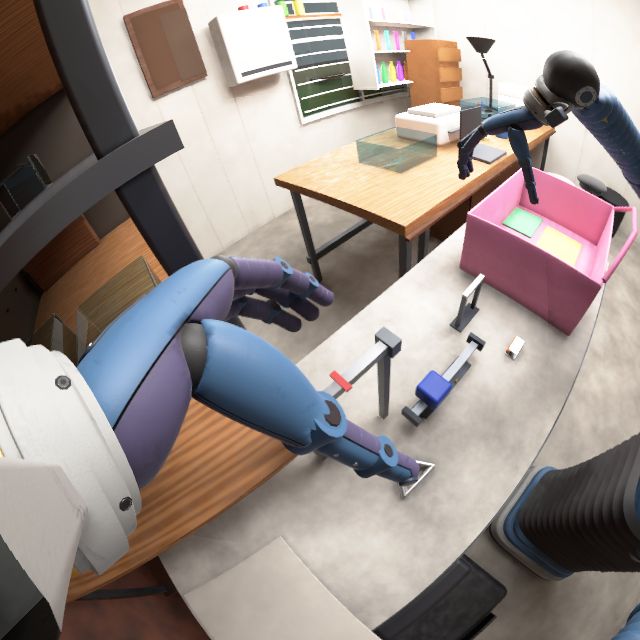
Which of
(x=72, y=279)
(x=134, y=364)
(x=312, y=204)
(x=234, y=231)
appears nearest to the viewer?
(x=134, y=364)

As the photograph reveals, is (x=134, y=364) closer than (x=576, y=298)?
Yes

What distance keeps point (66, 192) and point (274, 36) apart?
264.1cm

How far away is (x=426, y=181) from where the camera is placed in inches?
47.12

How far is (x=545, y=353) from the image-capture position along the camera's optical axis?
63.8cm

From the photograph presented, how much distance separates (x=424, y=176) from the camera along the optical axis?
123.3 cm

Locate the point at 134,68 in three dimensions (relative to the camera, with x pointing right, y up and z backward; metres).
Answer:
(-1.374, 1.863, -1.248)

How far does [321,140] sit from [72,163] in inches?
96.62

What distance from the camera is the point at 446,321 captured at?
778mm

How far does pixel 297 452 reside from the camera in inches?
4.23

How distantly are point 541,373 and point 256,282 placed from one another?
79.0 cm

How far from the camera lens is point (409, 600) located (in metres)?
0.368

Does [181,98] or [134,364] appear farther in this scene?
[181,98]

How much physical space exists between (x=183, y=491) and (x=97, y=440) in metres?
0.501

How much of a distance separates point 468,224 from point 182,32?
8.031ft

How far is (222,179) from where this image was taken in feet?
7.601

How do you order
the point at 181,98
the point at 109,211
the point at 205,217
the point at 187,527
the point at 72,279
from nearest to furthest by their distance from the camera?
the point at 187,527 < the point at 72,279 < the point at 109,211 < the point at 181,98 < the point at 205,217

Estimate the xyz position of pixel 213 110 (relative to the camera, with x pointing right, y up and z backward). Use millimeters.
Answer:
(-891, 1754, -1874)

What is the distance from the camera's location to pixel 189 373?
7.8cm

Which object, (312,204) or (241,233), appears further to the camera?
(312,204)

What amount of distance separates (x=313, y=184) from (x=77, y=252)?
4.382 ft

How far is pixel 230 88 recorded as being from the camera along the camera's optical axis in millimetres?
1831

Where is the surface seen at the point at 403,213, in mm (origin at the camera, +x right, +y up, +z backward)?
(325, 415, -1048)
